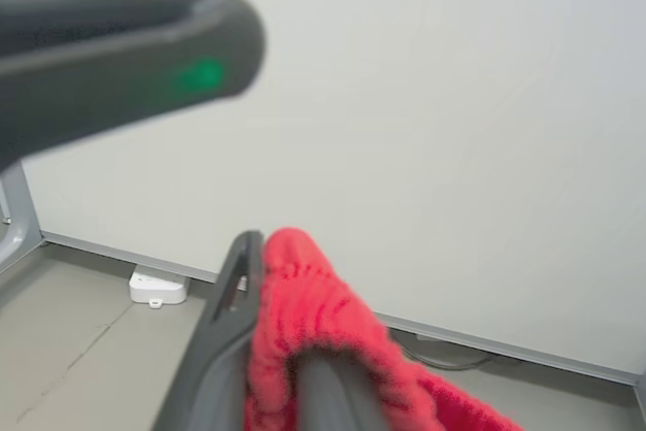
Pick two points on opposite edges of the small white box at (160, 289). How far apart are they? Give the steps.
Actual size ~ 9.5 cm
Edges: (130, 281), (186, 297)
Size in pixels = sqrt((186 - 130)**2 + (297 - 281)**2) = 58 px
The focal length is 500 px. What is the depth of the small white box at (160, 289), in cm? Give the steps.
Depth = focal length * actual size / size in pixels = 500 * 9.5 / 58 = 81.9 cm
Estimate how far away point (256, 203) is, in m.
0.67
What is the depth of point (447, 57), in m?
0.50
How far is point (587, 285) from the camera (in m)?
0.57
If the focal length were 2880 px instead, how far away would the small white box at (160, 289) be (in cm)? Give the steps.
Depth = focal length * actual size / size in pixels = 2880 * 9.5 / 58 = 471.7 cm
